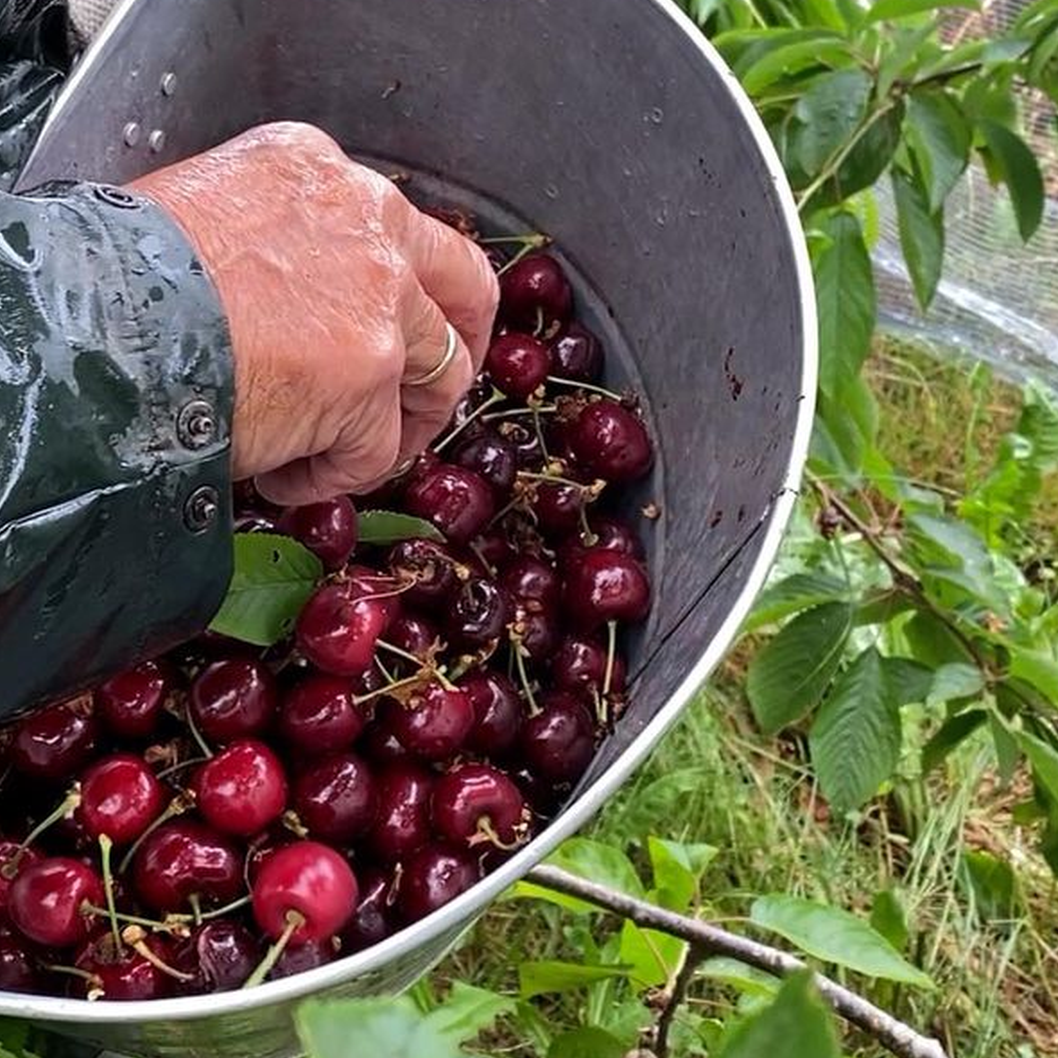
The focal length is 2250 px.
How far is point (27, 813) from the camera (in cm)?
85.3
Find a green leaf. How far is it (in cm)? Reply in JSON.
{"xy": [834, 938], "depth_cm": 86.0}
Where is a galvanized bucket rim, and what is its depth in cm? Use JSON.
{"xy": [628, 750], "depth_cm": 66.2}
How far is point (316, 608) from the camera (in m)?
0.821
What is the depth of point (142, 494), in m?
0.677
